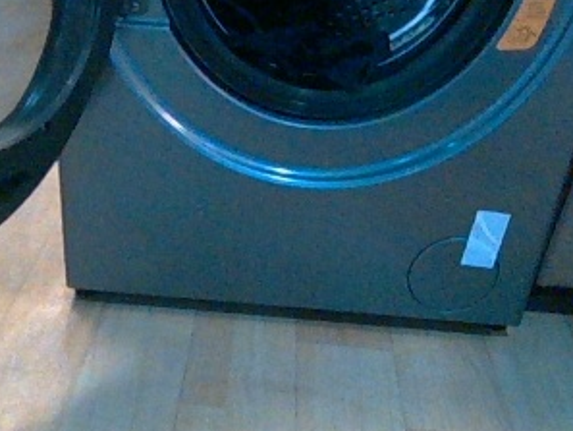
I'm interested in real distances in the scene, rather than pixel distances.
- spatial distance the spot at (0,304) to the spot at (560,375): 0.754m.
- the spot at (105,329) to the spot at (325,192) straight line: 0.339m.
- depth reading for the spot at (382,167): 0.960m.
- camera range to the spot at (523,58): 0.899m.
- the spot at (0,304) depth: 1.020m.
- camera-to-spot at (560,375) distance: 1.026m.
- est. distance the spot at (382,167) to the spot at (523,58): 0.193m.
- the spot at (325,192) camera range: 0.971m.
